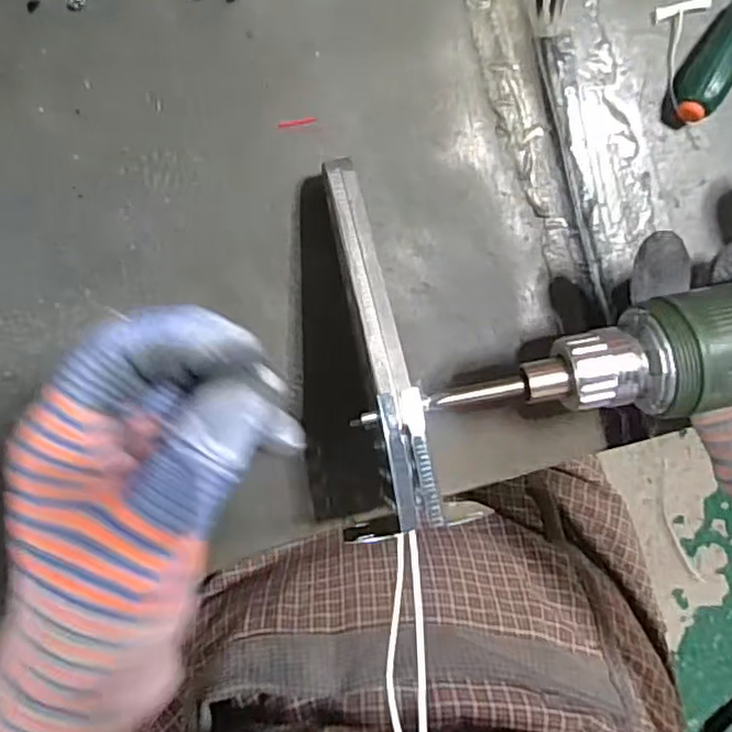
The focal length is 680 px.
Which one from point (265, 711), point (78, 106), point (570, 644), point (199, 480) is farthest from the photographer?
point (570, 644)

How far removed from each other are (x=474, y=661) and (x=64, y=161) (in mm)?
293

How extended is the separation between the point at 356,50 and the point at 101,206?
12.0 cm

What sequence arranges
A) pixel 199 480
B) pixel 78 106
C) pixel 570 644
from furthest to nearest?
pixel 570 644 > pixel 78 106 > pixel 199 480

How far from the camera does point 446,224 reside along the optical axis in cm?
27.7

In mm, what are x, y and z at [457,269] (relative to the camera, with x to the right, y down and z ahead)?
(38, -41, 281)

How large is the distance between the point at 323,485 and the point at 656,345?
144 mm

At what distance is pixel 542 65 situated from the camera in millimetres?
273

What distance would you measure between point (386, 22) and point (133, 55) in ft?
0.334

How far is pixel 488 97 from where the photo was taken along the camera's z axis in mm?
272

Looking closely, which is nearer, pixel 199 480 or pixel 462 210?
pixel 199 480

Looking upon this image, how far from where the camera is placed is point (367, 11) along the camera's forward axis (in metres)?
0.265

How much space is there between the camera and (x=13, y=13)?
255 millimetres

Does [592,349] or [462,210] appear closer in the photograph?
[592,349]

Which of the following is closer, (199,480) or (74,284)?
(199,480)

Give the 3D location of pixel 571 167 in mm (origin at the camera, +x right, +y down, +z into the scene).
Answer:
(84, -82, 278)

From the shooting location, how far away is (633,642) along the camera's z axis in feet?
1.315

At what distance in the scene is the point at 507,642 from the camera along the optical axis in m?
0.349

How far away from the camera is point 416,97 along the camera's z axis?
0.889 ft

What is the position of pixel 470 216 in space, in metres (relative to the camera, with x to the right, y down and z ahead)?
(0.043, -0.062, 0.278)

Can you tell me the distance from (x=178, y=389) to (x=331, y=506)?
10.9cm

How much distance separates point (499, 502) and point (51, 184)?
0.326 meters

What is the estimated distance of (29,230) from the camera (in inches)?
10.36
